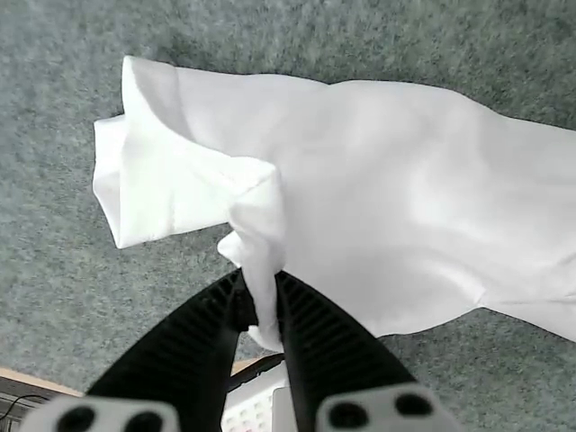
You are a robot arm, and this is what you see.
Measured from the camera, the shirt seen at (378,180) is 18.4cm away.
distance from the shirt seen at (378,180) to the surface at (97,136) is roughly 12.7cm
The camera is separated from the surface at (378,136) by 17.5cm.
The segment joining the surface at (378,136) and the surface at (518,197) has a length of 7.0cm.
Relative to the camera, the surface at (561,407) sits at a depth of 27.1cm.
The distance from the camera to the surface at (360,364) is 9.0cm.
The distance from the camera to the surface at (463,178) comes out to 18.2cm.
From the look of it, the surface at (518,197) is 18.4cm from the camera.
